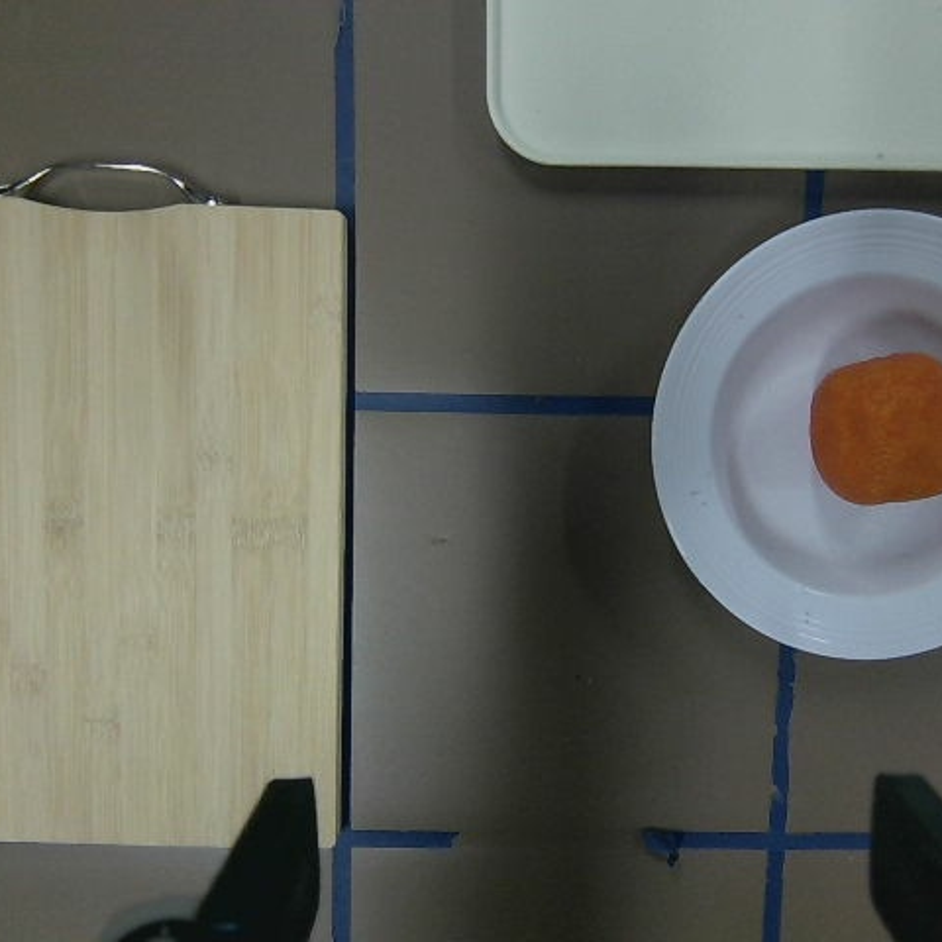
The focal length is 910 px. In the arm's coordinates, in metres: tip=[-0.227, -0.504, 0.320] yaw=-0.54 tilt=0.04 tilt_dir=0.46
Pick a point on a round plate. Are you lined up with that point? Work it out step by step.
Round plate: pixel (835, 577)
Going straight down, the gripper lands at: (525, 541)
Gap right in the picture ≈ 0.163 m
Gap up in the picture ≈ -0.020 m
Picture right, in the arm's axes = (cos(yaw), sin(yaw)) = (cos(-0.54), sin(-0.54)) = (0.858, -0.514)
Picture up, in the arm's axes = (-sin(yaw), cos(yaw)) = (0.514, 0.858)
Move = gap right × picture right + gap up × picture up = 0.163 × (0.858, -0.514) + (-0.020) × (0.514, 0.858) = (0.130, -0.101) m
New position = tip + move = (-0.227, -0.504) + (0.130, -0.101) = (-0.097, -0.605) m
Length of the move = √(0.130² + (-0.101)²) = 0.165 m
Lined up (within 0.02 m)? 0.165 ≥ 0.02, so no
